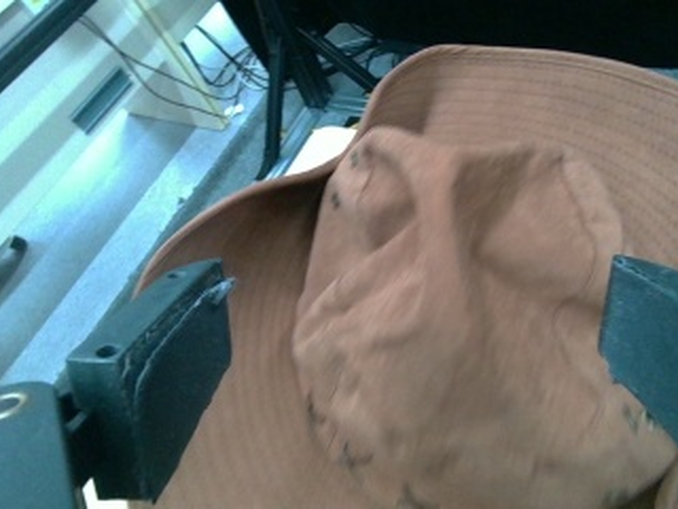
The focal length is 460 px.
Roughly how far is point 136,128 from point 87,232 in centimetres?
49.4

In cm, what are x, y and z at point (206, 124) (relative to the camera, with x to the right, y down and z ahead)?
(-48.5, -48.0, 172.6)

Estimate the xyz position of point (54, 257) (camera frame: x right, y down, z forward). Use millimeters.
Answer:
(-988, 12, 1653)

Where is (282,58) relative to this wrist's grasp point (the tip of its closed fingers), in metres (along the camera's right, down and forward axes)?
(-0.178, -0.579, 1.238)

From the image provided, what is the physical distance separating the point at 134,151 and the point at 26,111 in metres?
0.619

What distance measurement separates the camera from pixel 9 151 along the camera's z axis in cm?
120.6

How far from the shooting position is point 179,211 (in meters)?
1.563

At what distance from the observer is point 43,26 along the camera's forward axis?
36.06 inches

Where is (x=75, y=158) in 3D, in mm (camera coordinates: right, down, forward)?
(-742, -272, 1339)

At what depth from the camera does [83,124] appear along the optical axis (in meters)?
1.325

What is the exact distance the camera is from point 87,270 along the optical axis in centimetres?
156.4

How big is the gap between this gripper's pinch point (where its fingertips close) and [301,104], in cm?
159.1

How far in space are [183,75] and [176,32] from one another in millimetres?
127

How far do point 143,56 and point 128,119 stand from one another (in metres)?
0.629

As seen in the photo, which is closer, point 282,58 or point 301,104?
point 282,58

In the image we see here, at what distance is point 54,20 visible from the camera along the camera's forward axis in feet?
3.049

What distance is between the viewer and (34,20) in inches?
35.86

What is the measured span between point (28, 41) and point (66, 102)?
0.399 m

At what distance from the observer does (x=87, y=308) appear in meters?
1.474

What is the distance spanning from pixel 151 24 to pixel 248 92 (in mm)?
461

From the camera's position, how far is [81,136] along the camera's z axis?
1334mm

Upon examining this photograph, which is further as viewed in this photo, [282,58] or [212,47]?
[212,47]
